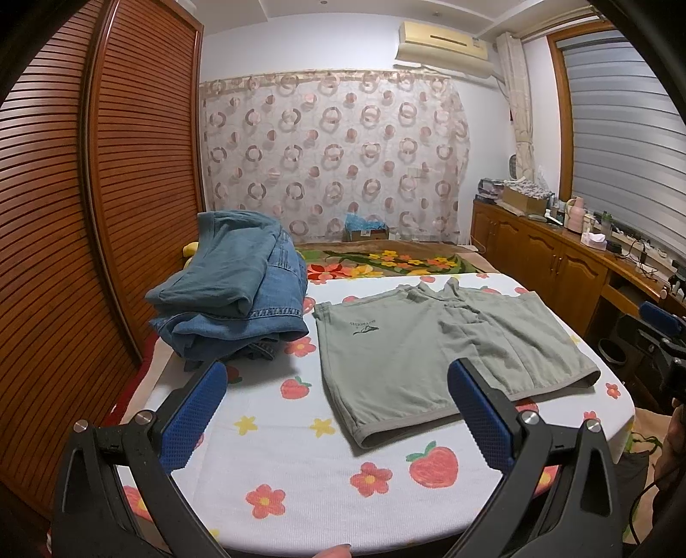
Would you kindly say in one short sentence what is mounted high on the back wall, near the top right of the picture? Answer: It is a cream-coloured air conditioner.
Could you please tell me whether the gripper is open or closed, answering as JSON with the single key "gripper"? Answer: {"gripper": "open"}
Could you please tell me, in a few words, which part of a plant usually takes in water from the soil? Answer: The roots
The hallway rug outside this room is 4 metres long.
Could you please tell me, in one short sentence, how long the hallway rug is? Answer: The hallway rug is 4 metres long.
what depth is the flowered sheet seen at column 300, row 472 at Answer: 191mm.
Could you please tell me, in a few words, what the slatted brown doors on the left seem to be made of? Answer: Wood, by the look of it
Order the surface at column 130, row 173 and the surface at column 405, row 242 by distance to the camera: which is closest? Answer: The surface at column 130, row 173.
